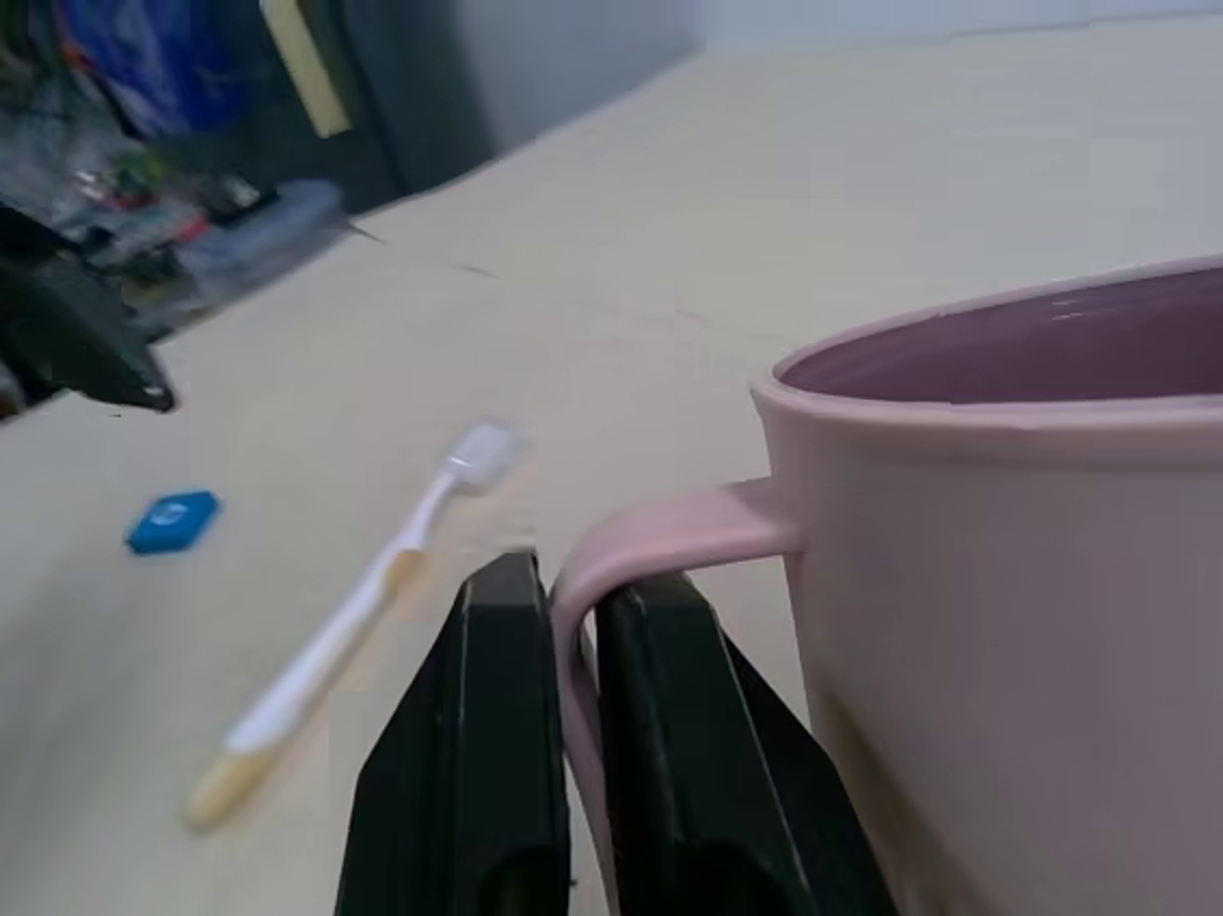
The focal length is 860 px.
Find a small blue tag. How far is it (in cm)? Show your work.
Pixel: (171, 521)
Opposite edges: (140, 556), (206, 490)
Size in pixels = sqrt((206 - 140)^2 + (556 - 490)^2) = 93 px
Physical size ≈ 4.0 cm
Depth = focal length * physical size / size in pixels = 860 * 4.0 / 93 = 37.0 cm
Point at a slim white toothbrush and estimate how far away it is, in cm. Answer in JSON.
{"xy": [346, 629], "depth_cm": 28.1}
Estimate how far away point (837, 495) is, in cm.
7.3
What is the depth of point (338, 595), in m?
0.308
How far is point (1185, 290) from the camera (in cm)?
9.6
